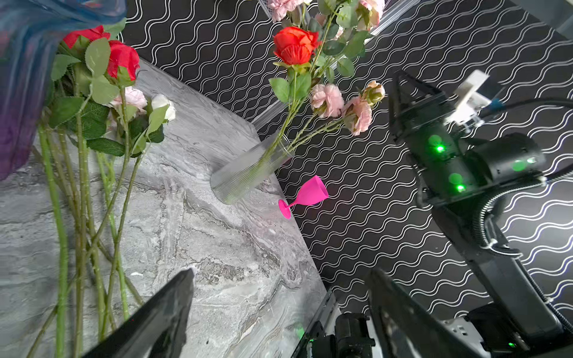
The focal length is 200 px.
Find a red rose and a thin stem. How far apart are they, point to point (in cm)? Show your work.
Red rose: at (297, 42), depth ~ 29.6 cm
Thin stem: at (62, 287), depth ~ 19.0 cm
Difference in the image plane ~ 36.2 cm
Depth difference = 29.6 - 19.0 = 10.6 cm
Straight-line distance = sqrt(difference in the image plane**2 + depth difference**2) = sqrt(36.2**2 + 10.6**2) = 37.7 cm
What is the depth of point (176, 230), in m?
0.34
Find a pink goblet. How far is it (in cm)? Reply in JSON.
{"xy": [313, 193], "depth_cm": 69.0}
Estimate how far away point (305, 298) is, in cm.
57.3
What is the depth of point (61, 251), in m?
0.20
